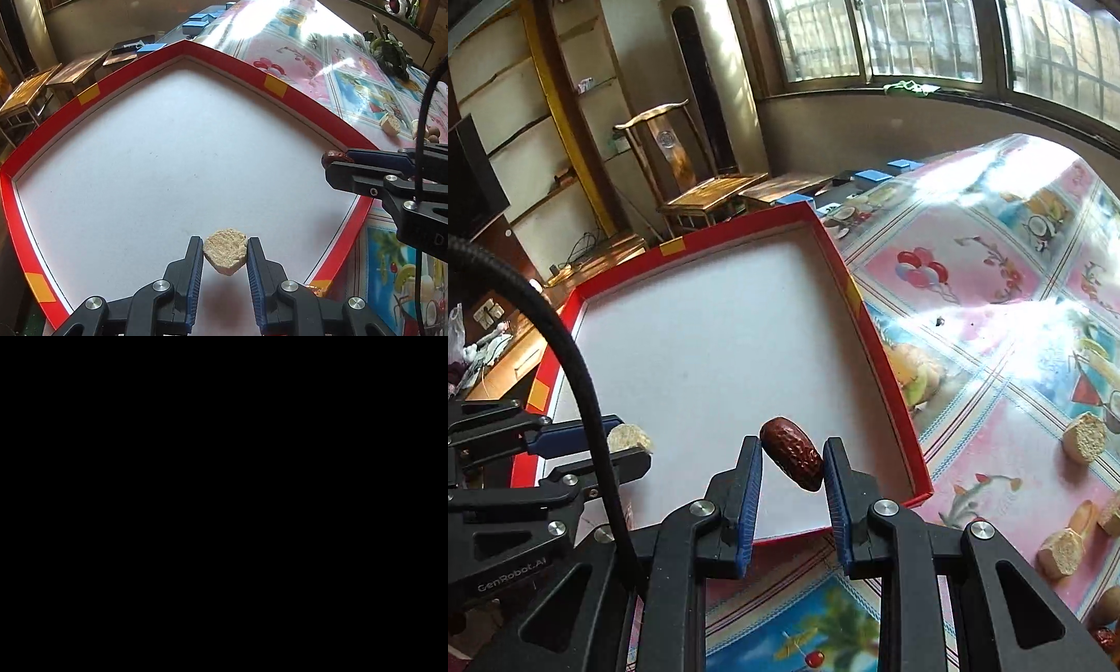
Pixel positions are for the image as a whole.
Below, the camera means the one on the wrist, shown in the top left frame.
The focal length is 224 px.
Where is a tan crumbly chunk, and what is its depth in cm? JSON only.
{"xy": [225, 257], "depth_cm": 11.4}
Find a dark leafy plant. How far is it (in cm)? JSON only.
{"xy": [389, 52], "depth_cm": 32.0}
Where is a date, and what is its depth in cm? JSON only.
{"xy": [333, 155], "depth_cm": 13.4}
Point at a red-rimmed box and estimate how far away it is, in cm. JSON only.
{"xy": [139, 63], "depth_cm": 20.6}
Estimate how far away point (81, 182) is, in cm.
15.8
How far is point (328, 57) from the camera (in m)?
0.323
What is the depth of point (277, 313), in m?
0.069
